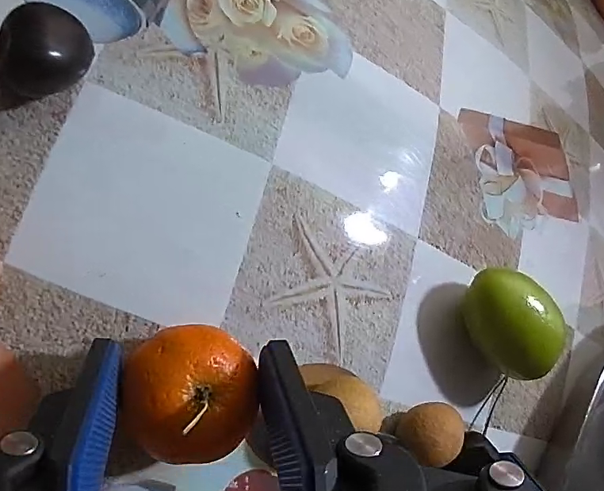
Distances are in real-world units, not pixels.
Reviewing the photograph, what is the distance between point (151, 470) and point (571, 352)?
0.228 meters

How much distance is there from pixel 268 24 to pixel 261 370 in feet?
0.408

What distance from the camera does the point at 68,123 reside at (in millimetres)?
131

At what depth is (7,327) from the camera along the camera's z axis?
116 millimetres

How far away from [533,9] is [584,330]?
201mm

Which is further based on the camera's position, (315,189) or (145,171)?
(315,189)

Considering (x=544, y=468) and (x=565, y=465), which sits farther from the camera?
(x=544, y=468)

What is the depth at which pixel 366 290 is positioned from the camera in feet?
0.575

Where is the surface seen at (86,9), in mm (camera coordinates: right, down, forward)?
(-69, -80, 137)

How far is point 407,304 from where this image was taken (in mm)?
184

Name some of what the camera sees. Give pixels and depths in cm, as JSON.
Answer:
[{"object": "table", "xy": [153, 213], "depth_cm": 14.1}]

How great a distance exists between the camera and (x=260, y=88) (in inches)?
6.50

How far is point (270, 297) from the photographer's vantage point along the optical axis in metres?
0.156

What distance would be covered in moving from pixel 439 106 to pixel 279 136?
8.5 centimetres

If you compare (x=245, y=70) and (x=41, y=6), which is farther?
(x=245, y=70)

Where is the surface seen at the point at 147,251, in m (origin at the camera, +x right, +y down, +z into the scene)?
(-0.046, 0.002, 0.139)

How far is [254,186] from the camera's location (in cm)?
15.9

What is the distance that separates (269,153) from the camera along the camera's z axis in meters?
0.163
